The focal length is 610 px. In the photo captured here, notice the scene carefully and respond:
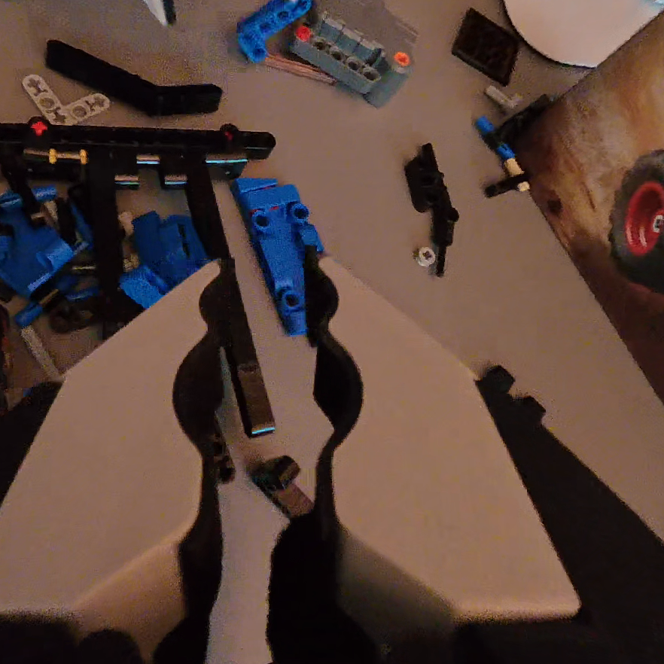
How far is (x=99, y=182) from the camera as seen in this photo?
187 millimetres

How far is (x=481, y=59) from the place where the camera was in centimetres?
30.2

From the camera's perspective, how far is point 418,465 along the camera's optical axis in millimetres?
82

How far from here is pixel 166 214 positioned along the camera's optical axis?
0.214m

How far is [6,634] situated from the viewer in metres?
0.058

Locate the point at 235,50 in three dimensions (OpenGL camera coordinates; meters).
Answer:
(-0.042, 0.118, -0.247)

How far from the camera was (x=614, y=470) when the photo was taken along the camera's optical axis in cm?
26.4

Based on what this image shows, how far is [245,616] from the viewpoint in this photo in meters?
0.188

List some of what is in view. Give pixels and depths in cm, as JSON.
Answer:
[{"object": "blue connector", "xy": [271, 20], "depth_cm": 24.2}, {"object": "black straight beam", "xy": [244, 357], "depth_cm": 18.8}, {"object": "grey ridged block", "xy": [353, 44], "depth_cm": 24.7}]

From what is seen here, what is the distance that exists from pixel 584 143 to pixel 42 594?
0.260 m

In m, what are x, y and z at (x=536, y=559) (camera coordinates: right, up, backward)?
(0.022, -0.025, -0.072)

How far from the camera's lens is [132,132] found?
20.1cm
